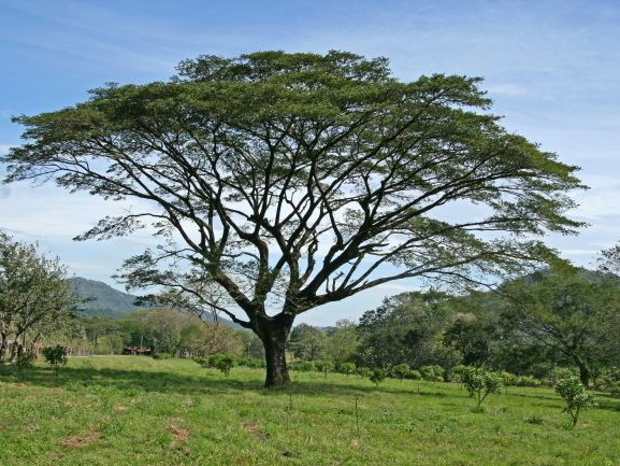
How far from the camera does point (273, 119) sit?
18.1 metres

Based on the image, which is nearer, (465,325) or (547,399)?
(547,399)

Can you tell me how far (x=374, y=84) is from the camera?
18287mm

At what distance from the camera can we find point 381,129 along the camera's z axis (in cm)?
1929

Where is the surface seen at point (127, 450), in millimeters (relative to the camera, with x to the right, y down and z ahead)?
(-3070, 3647, 9726)

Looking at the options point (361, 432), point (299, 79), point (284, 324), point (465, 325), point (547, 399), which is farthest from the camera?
point (465, 325)

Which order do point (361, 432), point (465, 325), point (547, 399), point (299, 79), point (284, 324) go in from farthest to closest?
1. point (465, 325)
2. point (547, 399)
3. point (284, 324)
4. point (299, 79)
5. point (361, 432)

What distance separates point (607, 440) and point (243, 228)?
16.0 m

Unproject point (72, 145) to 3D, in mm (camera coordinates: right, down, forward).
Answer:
(-8282, -3037, 20180)

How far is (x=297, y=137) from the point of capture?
19296mm

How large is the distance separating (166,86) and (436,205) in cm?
1084

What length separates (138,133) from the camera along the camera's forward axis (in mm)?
20608

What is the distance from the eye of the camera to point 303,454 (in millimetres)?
10445

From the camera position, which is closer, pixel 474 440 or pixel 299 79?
pixel 474 440

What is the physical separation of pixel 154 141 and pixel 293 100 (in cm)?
659

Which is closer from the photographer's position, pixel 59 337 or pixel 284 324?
pixel 284 324

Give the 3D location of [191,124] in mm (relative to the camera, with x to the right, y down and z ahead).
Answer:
(-4001, -3675, 19598)

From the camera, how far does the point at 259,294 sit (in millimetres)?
20230

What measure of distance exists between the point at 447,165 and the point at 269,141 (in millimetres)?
6567

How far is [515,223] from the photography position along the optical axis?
867 inches

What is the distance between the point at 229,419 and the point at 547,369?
43.5m

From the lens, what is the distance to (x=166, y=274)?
806 inches

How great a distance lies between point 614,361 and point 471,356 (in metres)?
16.0
